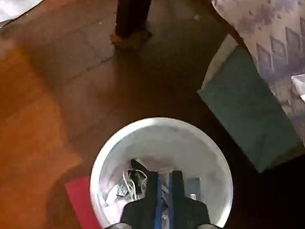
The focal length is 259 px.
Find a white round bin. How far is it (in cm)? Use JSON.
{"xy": [168, 138], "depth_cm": 37.5}
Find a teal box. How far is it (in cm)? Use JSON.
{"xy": [248, 113], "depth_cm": 52.6}
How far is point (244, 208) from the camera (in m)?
0.517
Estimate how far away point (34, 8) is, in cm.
59.2
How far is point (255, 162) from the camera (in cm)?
55.5
